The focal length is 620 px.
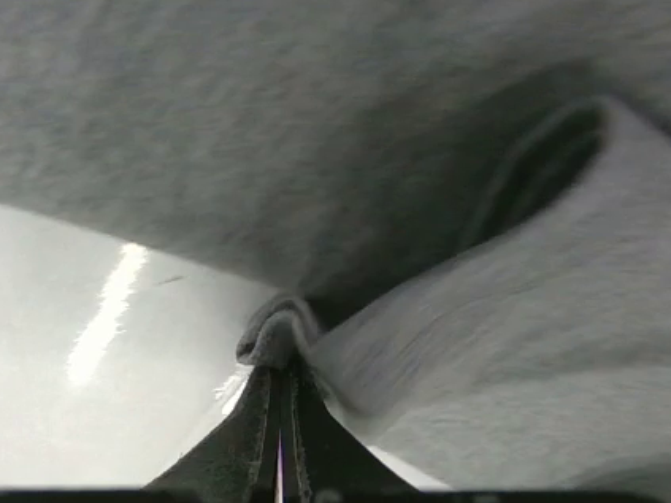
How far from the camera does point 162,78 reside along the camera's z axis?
3.43 inches

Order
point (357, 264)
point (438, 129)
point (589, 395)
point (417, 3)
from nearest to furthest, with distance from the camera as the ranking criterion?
1. point (417, 3)
2. point (438, 129)
3. point (357, 264)
4. point (589, 395)

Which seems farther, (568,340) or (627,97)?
(568,340)

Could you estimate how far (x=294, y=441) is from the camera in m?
0.094

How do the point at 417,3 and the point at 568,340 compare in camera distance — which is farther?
the point at 568,340

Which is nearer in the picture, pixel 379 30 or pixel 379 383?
pixel 379 30

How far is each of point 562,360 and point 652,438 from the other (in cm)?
6.0

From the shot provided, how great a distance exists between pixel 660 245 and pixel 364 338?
5.4 centimetres

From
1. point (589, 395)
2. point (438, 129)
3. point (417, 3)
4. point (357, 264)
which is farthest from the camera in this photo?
point (589, 395)

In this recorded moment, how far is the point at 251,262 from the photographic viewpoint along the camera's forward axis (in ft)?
0.385

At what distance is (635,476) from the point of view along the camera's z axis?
0.185 m

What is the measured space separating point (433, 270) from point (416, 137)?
28 mm

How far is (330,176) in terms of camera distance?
0.348ft

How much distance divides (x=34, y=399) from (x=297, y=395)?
0.075 metres

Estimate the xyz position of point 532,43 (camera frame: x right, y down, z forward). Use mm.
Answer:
(25, -27, 84)

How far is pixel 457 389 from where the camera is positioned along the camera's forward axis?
0.141 m

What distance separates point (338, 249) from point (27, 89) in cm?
6.0

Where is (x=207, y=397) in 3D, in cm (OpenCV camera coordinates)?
(-3.3, 3.7, 15.5)

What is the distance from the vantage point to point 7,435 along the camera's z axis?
155mm

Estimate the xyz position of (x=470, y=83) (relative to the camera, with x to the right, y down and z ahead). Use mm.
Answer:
(19, -24, 91)

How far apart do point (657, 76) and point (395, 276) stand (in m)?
0.057

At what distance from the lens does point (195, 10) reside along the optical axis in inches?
3.13

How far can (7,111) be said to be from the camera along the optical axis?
0.284 feet
